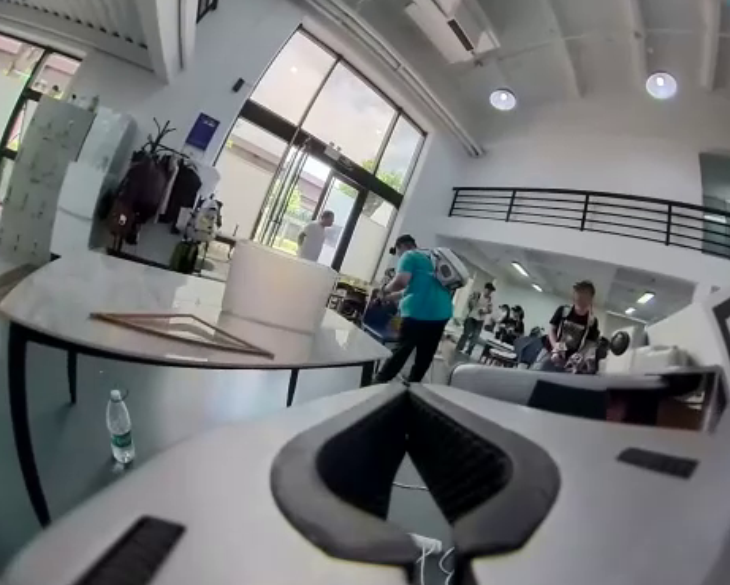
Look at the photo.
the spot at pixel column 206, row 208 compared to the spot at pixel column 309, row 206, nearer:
spot at pixel column 206, row 208
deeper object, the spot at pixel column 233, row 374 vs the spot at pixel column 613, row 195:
spot at pixel column 613, row 195
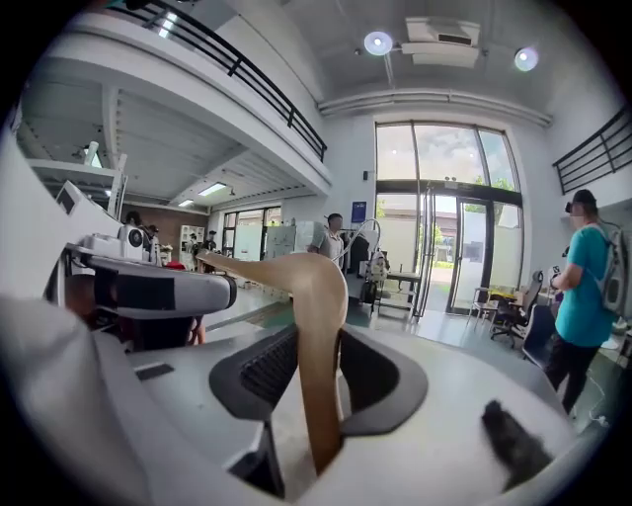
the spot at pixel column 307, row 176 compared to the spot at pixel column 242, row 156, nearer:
spot at pixel column 242, row 156
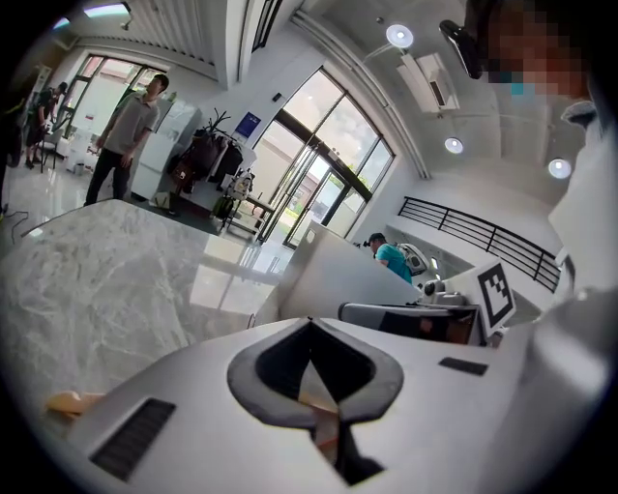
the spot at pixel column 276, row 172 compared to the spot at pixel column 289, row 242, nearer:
spot at pixel column 276, row 172
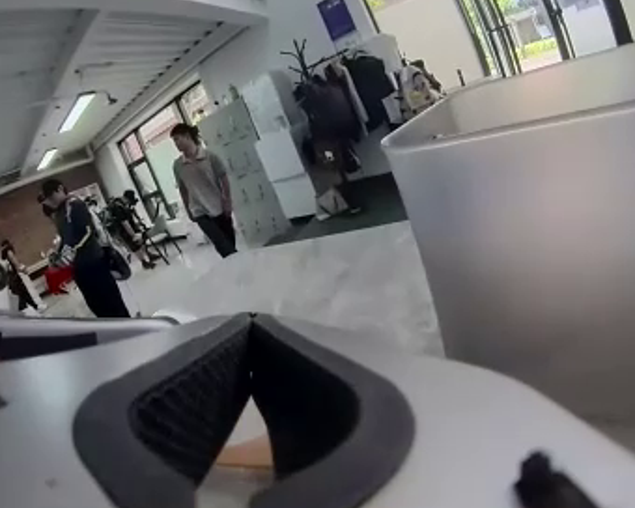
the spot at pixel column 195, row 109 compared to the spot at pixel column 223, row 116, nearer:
spot at pixel column 223, row 116
